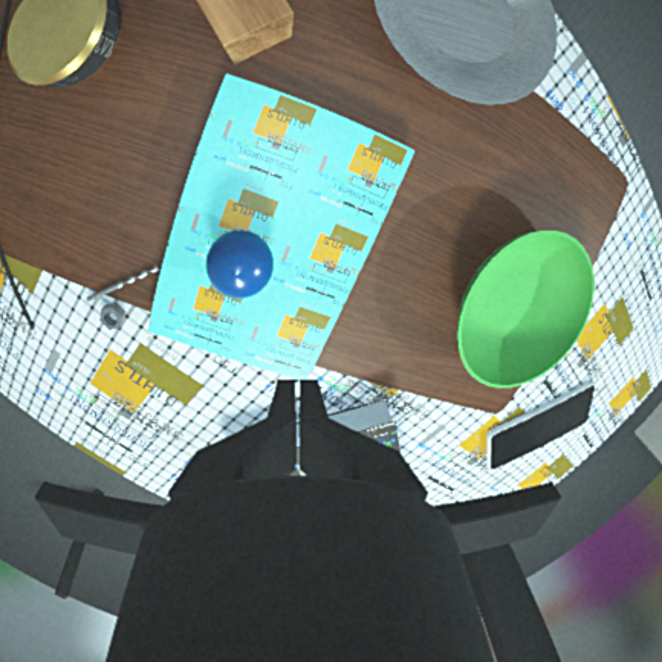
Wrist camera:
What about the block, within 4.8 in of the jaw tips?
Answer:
no
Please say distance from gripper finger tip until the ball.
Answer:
4.5 in
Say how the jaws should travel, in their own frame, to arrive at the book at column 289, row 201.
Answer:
0.2 in left, then 1.6 in up, then 5.9 in forward
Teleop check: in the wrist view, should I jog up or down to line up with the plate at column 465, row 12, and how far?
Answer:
7.4 in up
